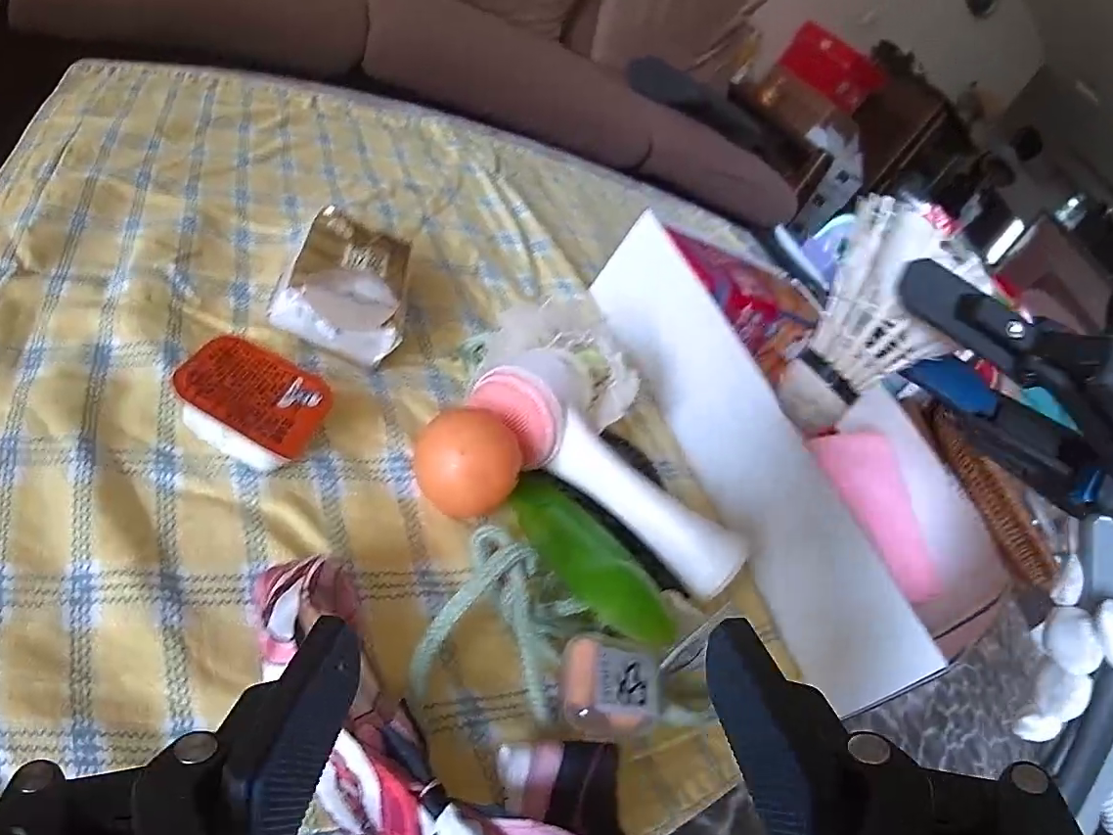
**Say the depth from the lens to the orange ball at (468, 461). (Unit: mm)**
200 millimeters

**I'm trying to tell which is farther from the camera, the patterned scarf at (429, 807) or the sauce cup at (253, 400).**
The sauce cup

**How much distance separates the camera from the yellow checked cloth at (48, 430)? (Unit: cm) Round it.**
15 centimeters

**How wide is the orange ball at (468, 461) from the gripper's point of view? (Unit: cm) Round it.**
4 centimeters

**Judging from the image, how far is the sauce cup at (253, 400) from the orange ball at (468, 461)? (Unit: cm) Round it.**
8 centimeters

